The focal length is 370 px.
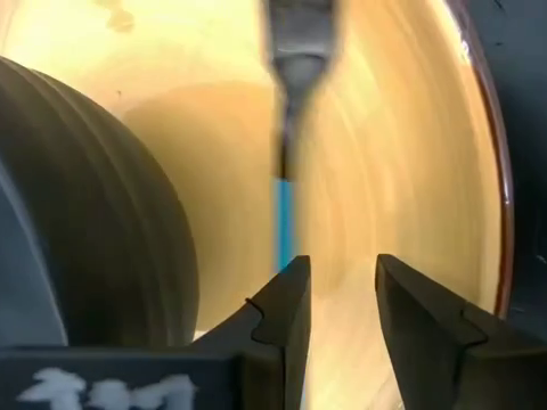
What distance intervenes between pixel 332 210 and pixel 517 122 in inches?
2.24

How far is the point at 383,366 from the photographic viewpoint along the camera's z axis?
0.115 metres

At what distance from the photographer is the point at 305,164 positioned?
4.67 inches

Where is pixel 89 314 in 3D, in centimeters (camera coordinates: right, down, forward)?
(-3.8, 2.3, 7.9)

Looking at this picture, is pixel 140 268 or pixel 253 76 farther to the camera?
pixel 253 76

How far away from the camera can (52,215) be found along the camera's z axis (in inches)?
3.09

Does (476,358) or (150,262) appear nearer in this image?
(476,358)

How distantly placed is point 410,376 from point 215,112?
0.333 feet

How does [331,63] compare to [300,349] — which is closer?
[300,349]

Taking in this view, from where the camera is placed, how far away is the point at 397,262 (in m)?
0.094

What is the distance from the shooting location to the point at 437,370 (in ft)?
0.210

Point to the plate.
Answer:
(398,160)

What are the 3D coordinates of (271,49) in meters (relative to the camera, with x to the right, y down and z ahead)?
(0.000, -0.048, 0.114)

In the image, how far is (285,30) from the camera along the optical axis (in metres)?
0.109

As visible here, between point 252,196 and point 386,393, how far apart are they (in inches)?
3.10

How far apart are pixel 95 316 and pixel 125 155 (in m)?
0.048

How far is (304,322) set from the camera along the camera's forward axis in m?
0.084

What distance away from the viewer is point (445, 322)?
6.3 centimetres
